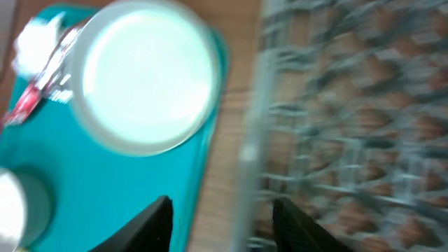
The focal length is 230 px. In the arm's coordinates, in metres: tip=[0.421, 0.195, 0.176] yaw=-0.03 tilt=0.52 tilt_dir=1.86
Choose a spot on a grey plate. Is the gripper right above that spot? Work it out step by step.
Grey plate: at (143, 84)
Spot straight below the gripper: (244, 170)
Gap right in the picture ≈ -0.135 m
Gap up in the picture ≈ 0.099 m
Picture right, in the arm's axes = (cos(yaw), sin(yaw)) = (cos(-0.03), sin(-0.03)) = (1.000, -0.030)
Picture up, in the arm's axes = (-sin(yaw), cos(yaw)) = (0.030, 1.000)
Move = gap right × picture right + gap up × picture up = -0.135 × (1.000, -0.030) + 0.099 × (0.030, 1.000) = (-0.132, 0.103) m
Goal = tip + move = (0.421, 0.195) + (-0.132, 0.103) = (0.289, 0.298) m
Distance to move = √((-0.132)² + 0.103²) = 0.167 m
Lined up (within 0.02 m)? 0.167 ≥ 0.02, so no
